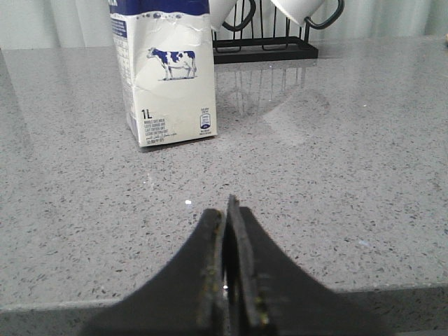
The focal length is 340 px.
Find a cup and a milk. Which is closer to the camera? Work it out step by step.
Cup: pixel (295, 13), depth ≈ 53.9 cm
Milk: pixel (162, 36), depth ≈ 27.1 cm
Compare the depths: 27.1 < 53.9
Closer to the camera: milk
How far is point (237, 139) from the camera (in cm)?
32.8
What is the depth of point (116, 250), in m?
0.203
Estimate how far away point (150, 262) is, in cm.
19.4
